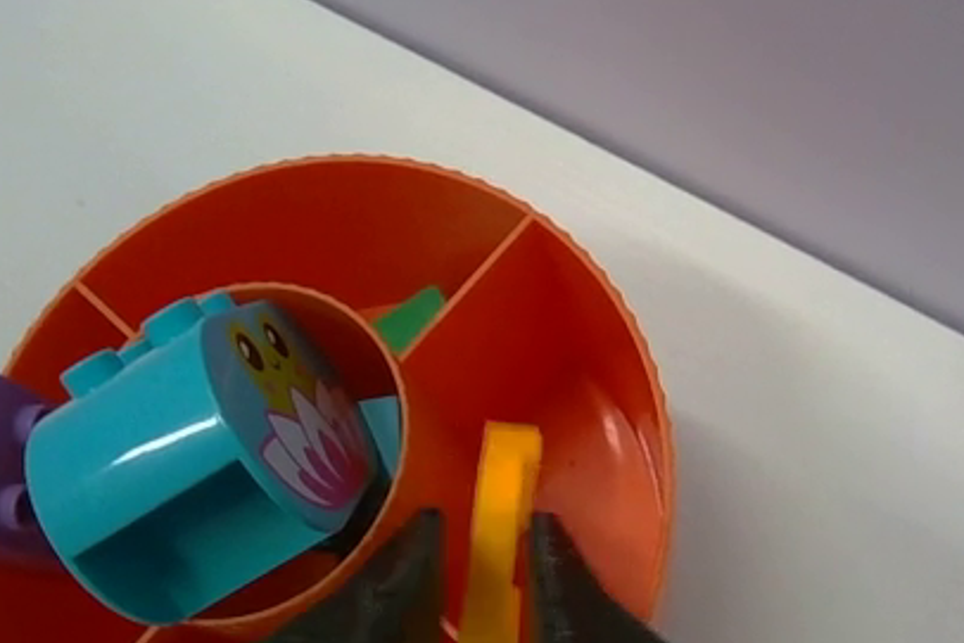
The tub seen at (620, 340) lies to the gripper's right.
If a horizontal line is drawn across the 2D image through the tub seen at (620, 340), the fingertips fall below it.
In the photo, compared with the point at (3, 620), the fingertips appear higher.
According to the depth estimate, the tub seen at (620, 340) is 19.4 centimetres from the camera.
